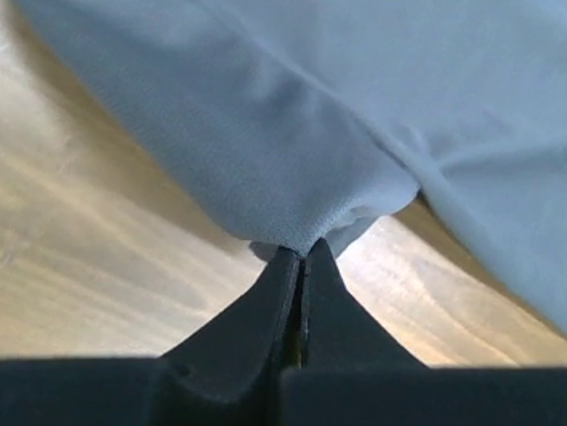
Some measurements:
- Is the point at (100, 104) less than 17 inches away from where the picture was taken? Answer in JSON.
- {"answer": true}
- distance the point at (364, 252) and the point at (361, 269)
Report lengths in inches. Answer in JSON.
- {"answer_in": 0.3}
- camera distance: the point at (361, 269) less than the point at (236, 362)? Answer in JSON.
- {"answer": false}
